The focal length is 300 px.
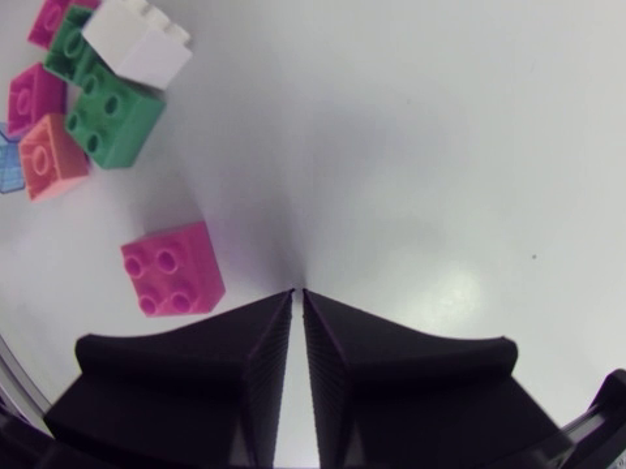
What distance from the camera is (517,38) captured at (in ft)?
0.27

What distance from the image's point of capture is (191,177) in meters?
0.11

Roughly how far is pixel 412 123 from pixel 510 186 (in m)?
0.05

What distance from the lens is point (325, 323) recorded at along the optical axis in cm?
8.5

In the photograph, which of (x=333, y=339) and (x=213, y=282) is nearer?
(x=333, y=339)

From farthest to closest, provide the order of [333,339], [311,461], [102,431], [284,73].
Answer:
[311,461]
[284,73]
[333,339]
[102,431]

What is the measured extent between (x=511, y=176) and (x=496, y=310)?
0.197ft

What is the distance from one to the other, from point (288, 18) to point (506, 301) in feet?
0.49

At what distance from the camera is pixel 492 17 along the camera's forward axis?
80 millimetres

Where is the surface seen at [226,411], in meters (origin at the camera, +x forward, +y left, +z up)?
(0.045, 0.015, -0.032)

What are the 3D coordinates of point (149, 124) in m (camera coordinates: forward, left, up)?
(0.097, 0.063, 0.042)

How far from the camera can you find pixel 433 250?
0.11 meters

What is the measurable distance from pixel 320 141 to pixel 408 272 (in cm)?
6.0

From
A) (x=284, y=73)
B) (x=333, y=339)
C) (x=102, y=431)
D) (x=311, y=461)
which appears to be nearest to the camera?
(x=102, y=431)

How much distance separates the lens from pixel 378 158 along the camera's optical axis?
3.94 inches

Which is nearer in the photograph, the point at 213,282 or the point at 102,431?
the point at 102,431

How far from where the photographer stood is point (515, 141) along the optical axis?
0.09 meters

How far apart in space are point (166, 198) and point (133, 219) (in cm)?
2.1

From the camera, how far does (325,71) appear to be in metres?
0.09

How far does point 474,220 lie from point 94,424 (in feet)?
0.42

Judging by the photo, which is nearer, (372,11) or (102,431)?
(102,431)

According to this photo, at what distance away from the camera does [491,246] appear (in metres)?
0.11

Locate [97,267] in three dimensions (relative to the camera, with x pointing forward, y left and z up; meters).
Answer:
(0.121, 0.109, -0.018)
